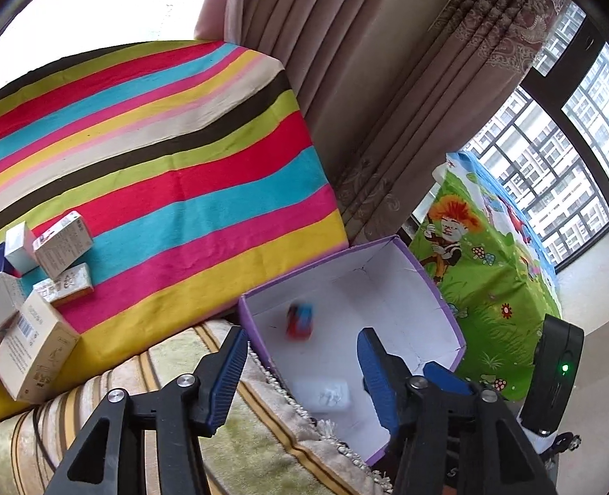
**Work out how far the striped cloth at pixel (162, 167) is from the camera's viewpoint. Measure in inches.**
12.7in from the camera.

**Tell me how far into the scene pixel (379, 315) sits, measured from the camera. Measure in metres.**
Depth: 0.449m.

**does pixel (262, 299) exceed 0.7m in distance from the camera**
no

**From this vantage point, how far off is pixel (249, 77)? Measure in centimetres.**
It's about 38.6cm away.

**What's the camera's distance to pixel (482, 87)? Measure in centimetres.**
It's 51.3cm away.

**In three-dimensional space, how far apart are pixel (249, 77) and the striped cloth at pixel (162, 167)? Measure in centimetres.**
approx 23.2cm

